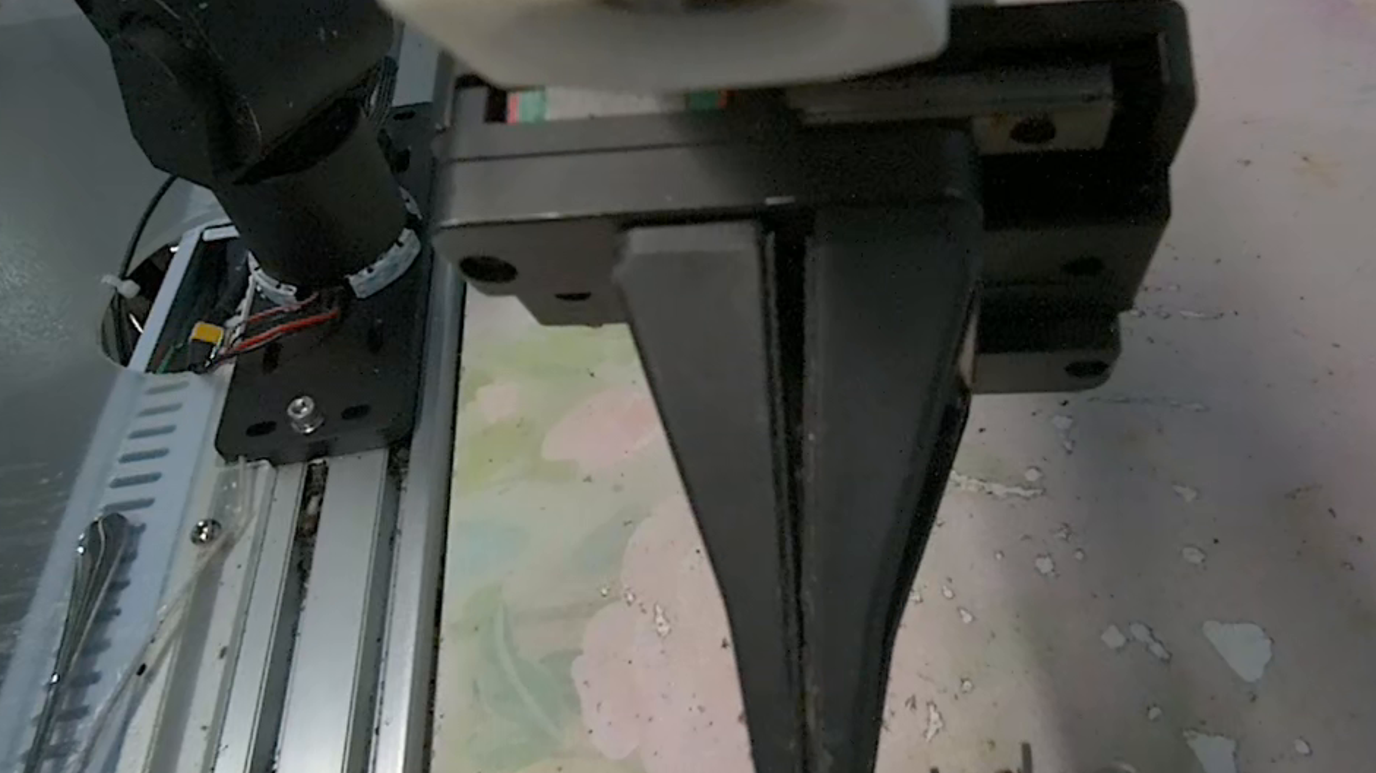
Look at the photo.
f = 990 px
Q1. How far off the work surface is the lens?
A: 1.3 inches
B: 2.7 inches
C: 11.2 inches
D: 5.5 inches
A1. C

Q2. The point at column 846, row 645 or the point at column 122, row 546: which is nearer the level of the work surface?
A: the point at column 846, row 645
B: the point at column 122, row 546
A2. B

